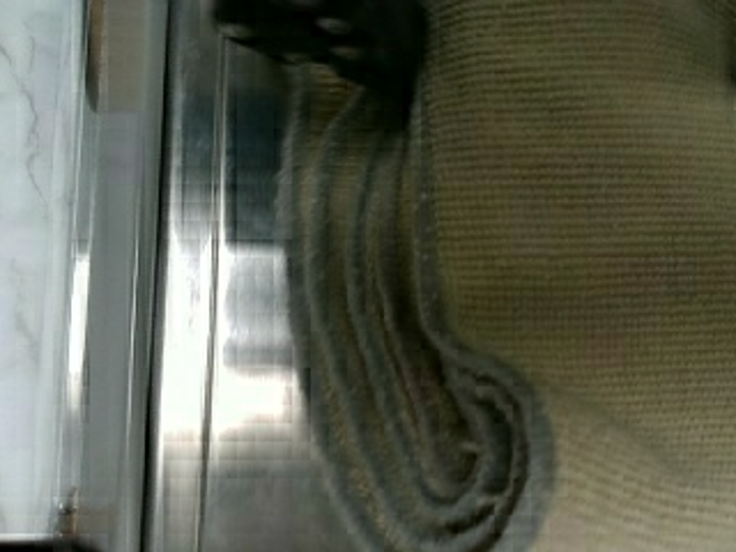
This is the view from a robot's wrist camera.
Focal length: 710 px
Q1. How much distance separates the camera from the surface at x=210, y=54? No need to be exact.
A1. ~17 cm.

Q2. The folded towel seen at x=626, y=300 closer than 30 cm to the lens? Reply YES or NO.
A2. YES.

Q3. Seen from the camera, which is farther off, the surface at x=477, y=157 or the surface at x=173, y=433?
A3. The surface at x=173, y=433.

Q4. In the actual world, the folded towel seen at x=626, y=300 is how far from the surface at x=198, y=56? No need to be exact.
A4. ~11 cm.

Q5. what depth is the surface at x=173, y=408 at
No need to be exact.
A5. ~16 cm.

